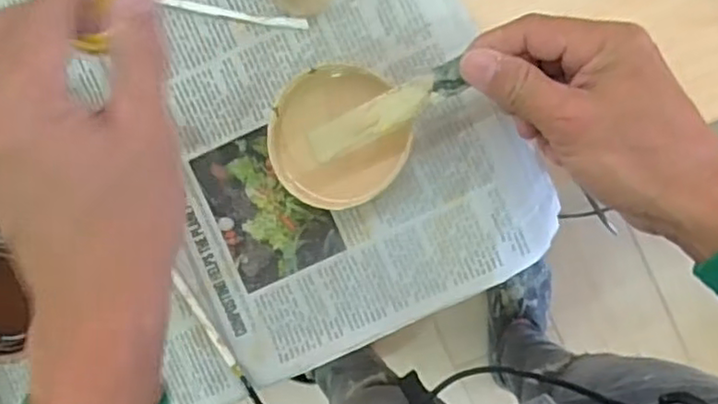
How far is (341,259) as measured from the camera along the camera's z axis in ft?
1.395

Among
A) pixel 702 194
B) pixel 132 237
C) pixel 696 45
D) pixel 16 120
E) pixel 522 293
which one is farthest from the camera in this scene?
pixel 522 293

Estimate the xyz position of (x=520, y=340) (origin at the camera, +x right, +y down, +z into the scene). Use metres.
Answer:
(0.272, 0.235, 1.114)

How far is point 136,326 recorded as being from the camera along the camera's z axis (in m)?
0.264

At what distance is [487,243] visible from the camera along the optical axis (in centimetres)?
41.0

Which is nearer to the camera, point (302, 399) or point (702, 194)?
point (702, 194)

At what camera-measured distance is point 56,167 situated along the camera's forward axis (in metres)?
0.240

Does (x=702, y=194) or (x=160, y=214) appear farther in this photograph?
(x=702, y=194)

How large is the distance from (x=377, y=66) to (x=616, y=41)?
152mm

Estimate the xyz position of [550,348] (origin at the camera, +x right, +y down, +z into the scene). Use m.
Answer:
(0.299, 0.229, 1.031)

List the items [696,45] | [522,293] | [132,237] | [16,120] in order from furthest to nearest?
[522,293] > [696,45] > [132,237] > [16,120]

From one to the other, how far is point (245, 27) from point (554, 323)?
3.150 feet

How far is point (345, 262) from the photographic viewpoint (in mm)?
425

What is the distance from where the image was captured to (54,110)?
23.7 cm

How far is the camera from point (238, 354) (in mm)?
427

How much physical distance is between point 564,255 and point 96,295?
1.073 m

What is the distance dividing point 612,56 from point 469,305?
3.093ft

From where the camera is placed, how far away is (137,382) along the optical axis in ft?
0.880

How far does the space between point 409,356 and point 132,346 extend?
1034 millimetres

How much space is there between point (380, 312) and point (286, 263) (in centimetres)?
6.9

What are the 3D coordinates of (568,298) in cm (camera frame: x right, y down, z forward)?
(38.4, 17.7, 120.8)

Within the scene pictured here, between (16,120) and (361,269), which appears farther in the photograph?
(361,269)

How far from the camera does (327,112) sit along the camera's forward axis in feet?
1.330
